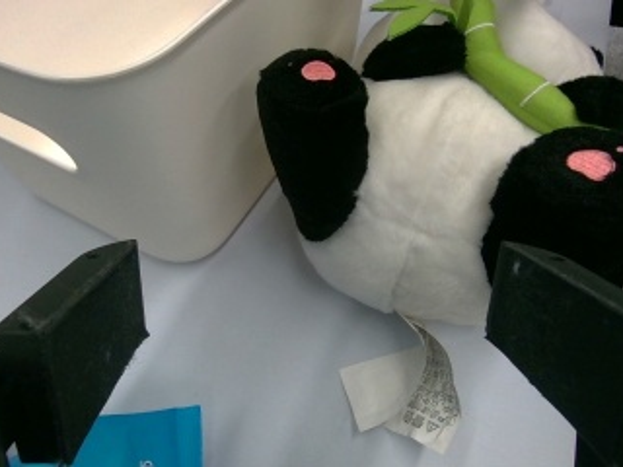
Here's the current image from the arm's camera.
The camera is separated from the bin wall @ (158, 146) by 16.7 cm.
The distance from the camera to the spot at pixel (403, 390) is 22.6 cm.
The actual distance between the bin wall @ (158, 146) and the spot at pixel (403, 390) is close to 17.1 cm.
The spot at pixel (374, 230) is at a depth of 18.7 cm.
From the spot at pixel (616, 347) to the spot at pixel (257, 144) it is 20.5 cm.
